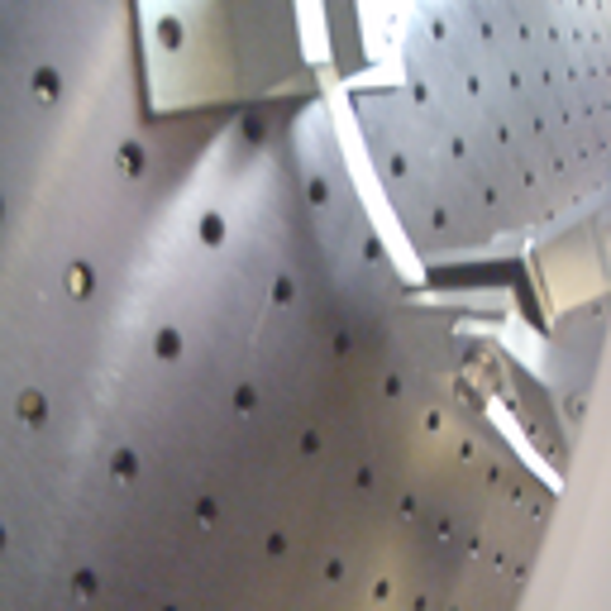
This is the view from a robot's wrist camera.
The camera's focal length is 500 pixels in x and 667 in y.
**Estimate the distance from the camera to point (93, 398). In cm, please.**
10.9 centimetres.

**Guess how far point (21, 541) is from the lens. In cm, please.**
9.8 centimetres.

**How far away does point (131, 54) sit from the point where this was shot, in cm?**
11.0 centimetres.

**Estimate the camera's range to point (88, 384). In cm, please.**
10.8 centimetres.

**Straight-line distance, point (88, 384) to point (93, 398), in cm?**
0.3 centimetres.

